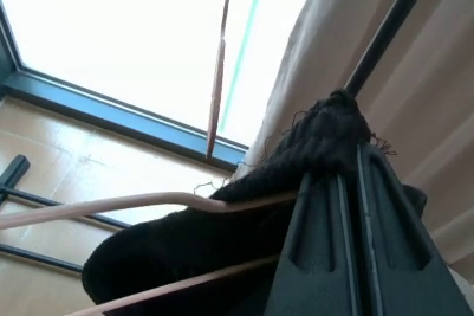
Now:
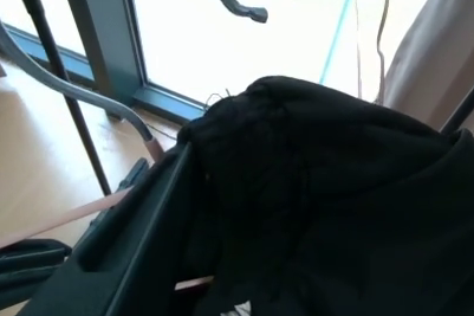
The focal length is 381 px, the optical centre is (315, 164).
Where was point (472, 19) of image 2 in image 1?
[357, 2]
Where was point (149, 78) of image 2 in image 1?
[23, 62]
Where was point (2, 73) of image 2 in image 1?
out of view
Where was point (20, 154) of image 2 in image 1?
out of view
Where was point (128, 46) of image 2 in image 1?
out of view
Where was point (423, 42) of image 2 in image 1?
[313, 25]
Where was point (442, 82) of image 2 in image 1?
[336, 66]
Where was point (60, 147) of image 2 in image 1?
out of view
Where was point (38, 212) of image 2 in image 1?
out of view
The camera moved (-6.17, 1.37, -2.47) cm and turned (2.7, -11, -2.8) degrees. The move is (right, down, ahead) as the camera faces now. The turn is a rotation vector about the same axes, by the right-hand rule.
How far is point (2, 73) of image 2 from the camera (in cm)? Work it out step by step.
Match in image 1: out of view, so can't triangulate
Estimated depth ~ 133.1 cm
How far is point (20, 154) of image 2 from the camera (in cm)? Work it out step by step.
Match in image 1: out of view, so can't triangulate
Estimated depth ~ 122.0 cm
